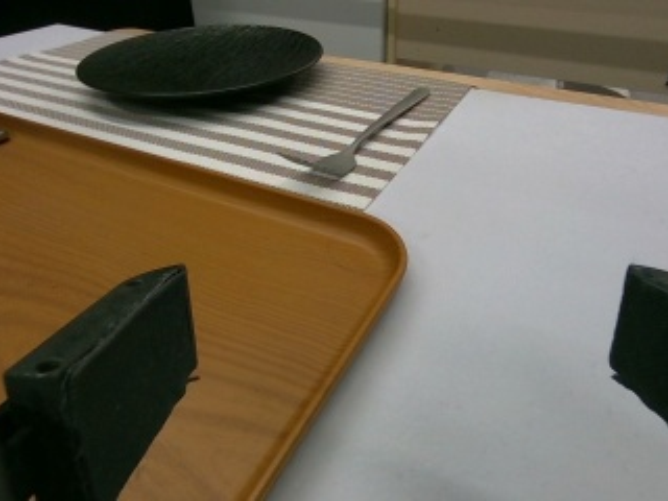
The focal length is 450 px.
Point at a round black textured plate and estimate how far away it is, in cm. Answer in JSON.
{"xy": [205, 61], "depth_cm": 42.4}
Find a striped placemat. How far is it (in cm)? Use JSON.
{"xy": [303, 117], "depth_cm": 34.6}
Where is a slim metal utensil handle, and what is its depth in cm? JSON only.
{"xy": [420, 92], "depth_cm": 37.8}
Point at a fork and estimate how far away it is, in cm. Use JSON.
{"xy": [337, 163], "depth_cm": 28.4}
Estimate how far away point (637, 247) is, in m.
0.222
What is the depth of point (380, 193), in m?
0.260
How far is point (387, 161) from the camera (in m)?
0.290
